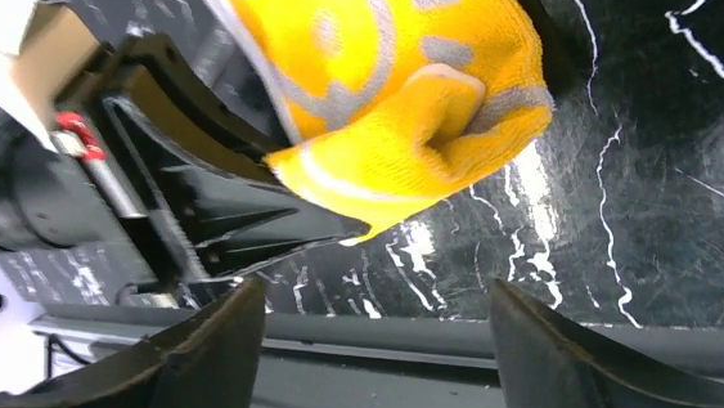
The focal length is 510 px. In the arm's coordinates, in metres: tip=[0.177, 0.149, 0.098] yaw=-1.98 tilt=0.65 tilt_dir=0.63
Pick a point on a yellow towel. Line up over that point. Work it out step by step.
Yellow towel: pixel (343, 4)
Where the gripper would land: (492, 176)
Offset right in the picture ≈ -0.067 m
Offset up in the picture ≈ 0.064 m
Picture right, in the arm's axes = (cos(yaw), sin(yaw)) = (cos(-1.98), sin(-1.98)) = (-0.398, -0.917)
Picture up, in the arm's axes = (-sin(yaw), cos(yaw)) = (0.917, -0.398)
Move = offset right × picture right + offset up × picture up = -0.067 × (-0.398, -0.917) + 0.064 × (0.917, -0.398) = (0.085, 0.036) m
Target = tip + move = (0.177, 0.149) + (0.085, 0.036) = (0.262, 0.185) m
Length of the move = √(0.085² + 0.036²) = 0.092 m
Already lined up (within 0.02 m)? 0.092 ≥ 0.02, so no
